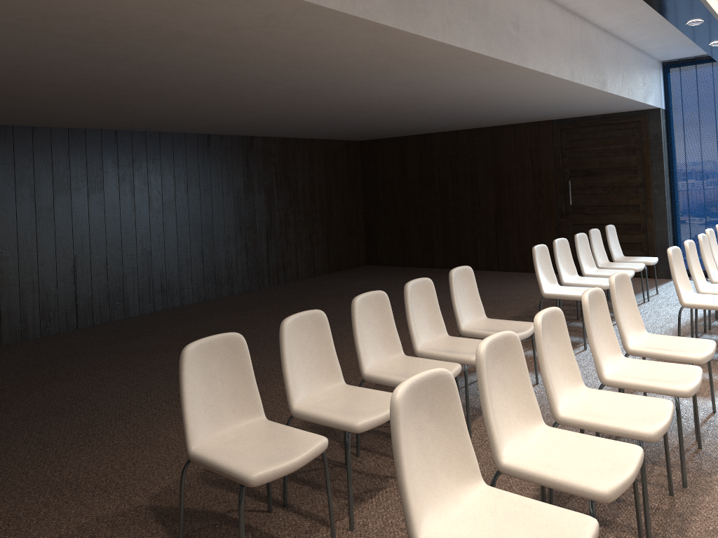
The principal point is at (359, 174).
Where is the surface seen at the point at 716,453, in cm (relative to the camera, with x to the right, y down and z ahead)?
(195, 152, 335)

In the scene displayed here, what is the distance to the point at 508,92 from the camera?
6.47m

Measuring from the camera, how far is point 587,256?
702 centimetres

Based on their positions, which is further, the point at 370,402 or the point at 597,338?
the point at 597,338

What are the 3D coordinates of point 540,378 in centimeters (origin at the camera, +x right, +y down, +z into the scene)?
(140, 158, 475)

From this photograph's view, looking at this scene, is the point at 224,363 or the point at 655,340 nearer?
the point at 224,363

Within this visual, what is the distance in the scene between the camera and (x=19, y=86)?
4.72 m

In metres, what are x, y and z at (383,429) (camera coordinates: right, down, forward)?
(0.15, 1.63, 3.92)

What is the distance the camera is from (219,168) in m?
9.35

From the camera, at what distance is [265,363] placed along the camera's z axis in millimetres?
5547

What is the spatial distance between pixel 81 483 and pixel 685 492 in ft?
10.3

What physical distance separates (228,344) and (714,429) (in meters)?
2.92

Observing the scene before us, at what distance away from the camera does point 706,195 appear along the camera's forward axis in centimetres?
866

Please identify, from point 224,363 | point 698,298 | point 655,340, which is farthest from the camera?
point 698,298

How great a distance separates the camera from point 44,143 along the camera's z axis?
731 cm

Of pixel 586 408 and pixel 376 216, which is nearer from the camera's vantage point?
pixel 586 408

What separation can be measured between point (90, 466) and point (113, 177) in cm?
496

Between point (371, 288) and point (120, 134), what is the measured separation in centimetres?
421

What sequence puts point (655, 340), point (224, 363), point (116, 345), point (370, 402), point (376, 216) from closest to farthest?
point (224, 363) → point (370, 402) → point (655, 340) → point (116, 345) → point (376, 216)

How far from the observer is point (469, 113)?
821 centimetres

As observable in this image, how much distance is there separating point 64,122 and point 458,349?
17.3 ft

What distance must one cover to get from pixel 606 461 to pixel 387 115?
6011mm

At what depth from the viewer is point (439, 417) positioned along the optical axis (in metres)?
2.16
